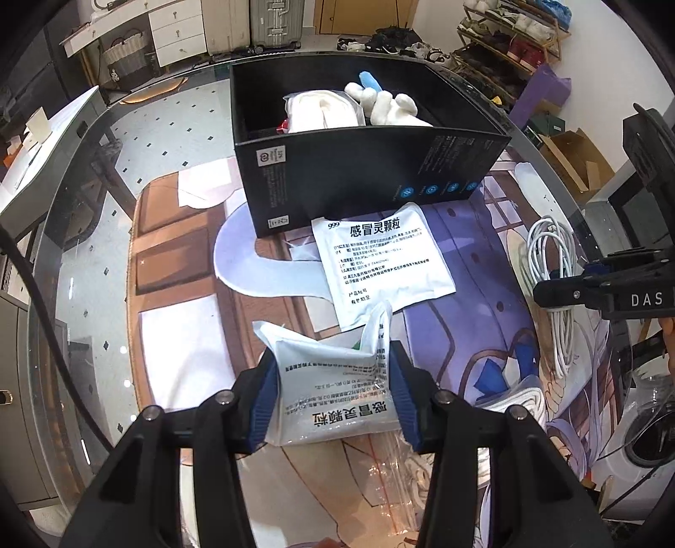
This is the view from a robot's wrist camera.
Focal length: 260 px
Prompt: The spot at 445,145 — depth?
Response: 131 millimetres

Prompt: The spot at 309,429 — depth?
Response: 107 millimetres

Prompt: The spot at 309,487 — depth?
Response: 106 millimetres

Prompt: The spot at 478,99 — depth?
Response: 339 millimetres

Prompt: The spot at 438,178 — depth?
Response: 160 millimetres

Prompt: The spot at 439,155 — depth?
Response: 138 millimetres

